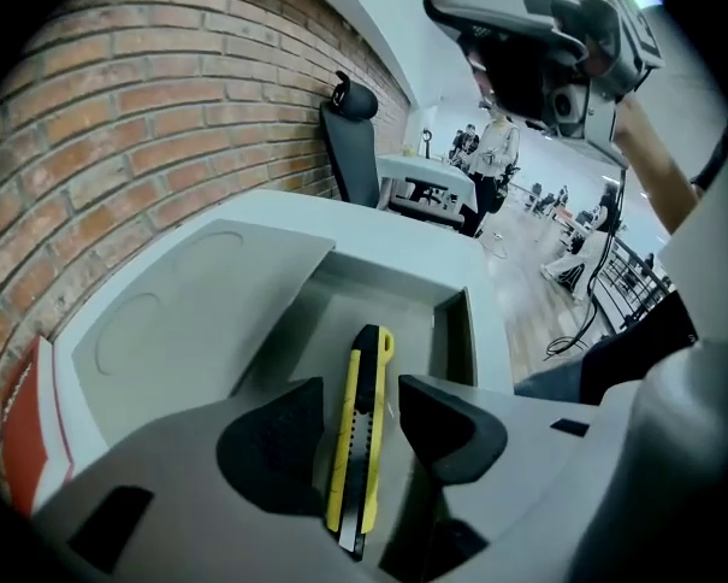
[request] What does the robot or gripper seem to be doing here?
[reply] Picking up or placing a utility knife
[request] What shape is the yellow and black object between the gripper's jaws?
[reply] It is long, narrow and straight.
[request] What distance is the spot at <217, 224> from the camera at (centimeters)? Just the number.
[reply] 18.2
[request] Which is further off, the spot at <291, 201> or the spot at <520, 234>?
[reply] spot at <520, 234>
[request] Say the depth of the grey box at <454, 333>. Report lengths in centimeters. Just the number.
[reply] 17.3
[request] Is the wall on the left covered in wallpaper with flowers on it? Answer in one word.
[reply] No
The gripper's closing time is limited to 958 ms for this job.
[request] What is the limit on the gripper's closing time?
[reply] 958 ms
